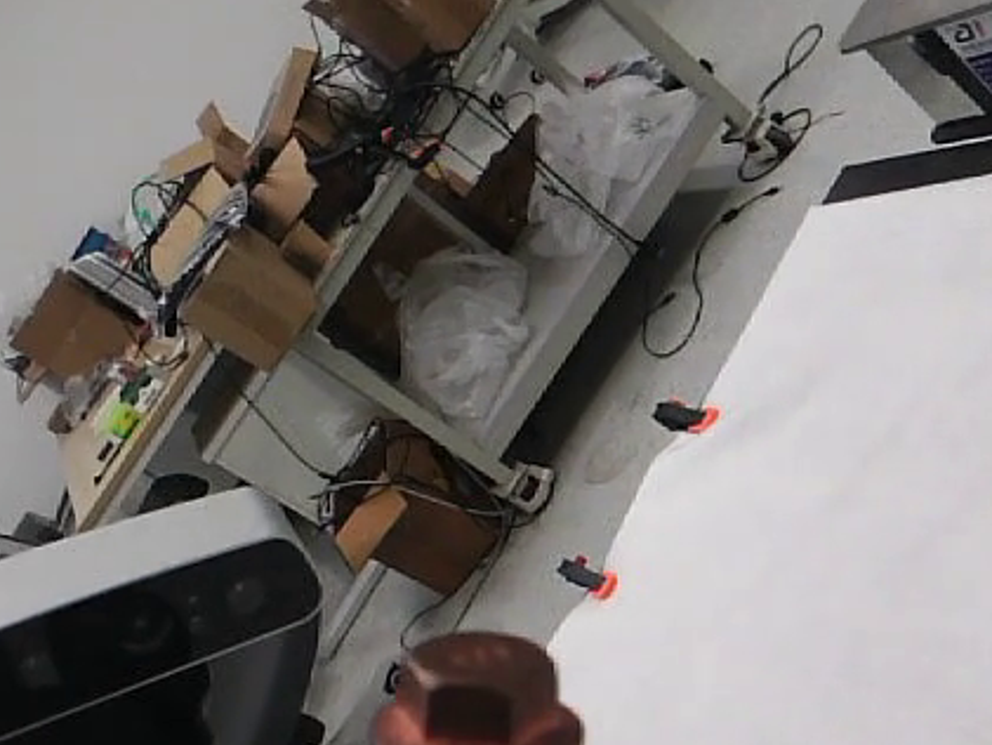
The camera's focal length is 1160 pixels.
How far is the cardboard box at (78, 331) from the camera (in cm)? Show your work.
Physical size ≈ 24.6 cm
Endpoints: (50, 374), (100, 300)
Size in pixels = √((100 - 50)² + (374 - 300)²) = 89 px
Depth = focal length × physical size / size in pixels = 1160 × 24.6 / 89 = 320.6 cm
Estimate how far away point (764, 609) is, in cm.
59.2
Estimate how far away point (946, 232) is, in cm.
63.5
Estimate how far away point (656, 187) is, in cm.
237.9
